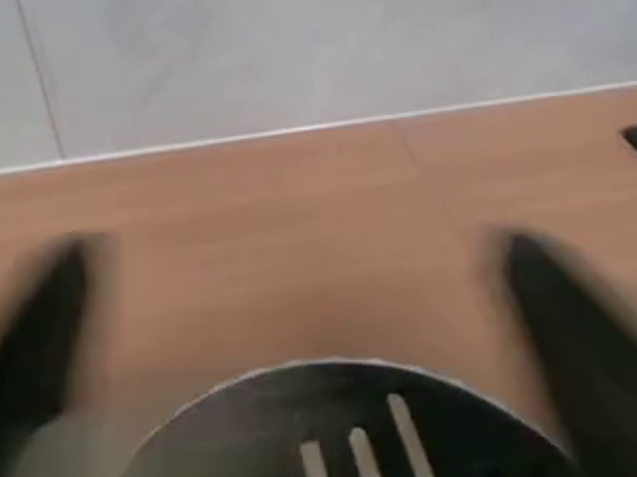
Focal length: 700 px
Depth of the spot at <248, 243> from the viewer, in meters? About 0.513 meters
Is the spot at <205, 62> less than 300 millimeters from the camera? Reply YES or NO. NO
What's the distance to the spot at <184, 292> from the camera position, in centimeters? About 47.2 centimeters
